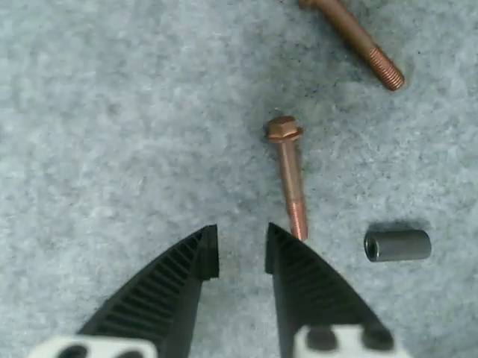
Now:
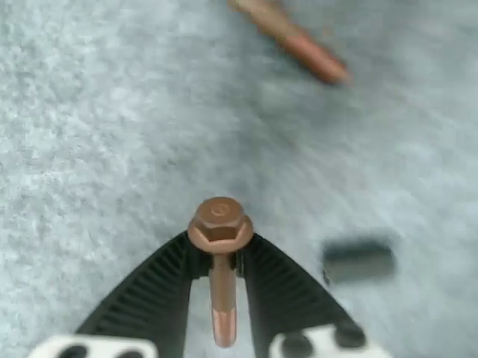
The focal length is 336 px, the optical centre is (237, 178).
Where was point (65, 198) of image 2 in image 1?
[168, 163]
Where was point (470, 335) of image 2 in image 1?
out of view
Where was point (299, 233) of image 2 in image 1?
[350, 211]
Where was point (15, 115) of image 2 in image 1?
[145, 89]
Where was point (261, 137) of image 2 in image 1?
[335, 127]
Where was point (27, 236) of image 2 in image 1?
[127, 194]
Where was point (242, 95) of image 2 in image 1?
[327, 92]
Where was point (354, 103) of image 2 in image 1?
[409, 107]
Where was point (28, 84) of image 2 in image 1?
[163, 65]
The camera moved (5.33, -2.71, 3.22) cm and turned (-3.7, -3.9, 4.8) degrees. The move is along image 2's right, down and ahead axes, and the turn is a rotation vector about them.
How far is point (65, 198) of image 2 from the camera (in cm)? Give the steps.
Match in image 1: (168, 163)
Lens distortion: small
Corrected for the turn = (168, 163) rotated by (3.7, 3.9, -4.8) degrees = (189, 146)
Disparity in x = 189 - 65 = 124 px
Pixels from centre = 189 - 237 = -48 px
Depth = (focal length * move right - pixels from centre * move ahead) / disparity = (336 * 5.33 - (-48) * 3.22) / 124 = (1790.88 - (-154.56)) / 124 = 1945.44 / 124 = 15.7 cm
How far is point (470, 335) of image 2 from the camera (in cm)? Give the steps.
Match in image 1: out of view, so can't triangulate
Depth: about 20.5 cm
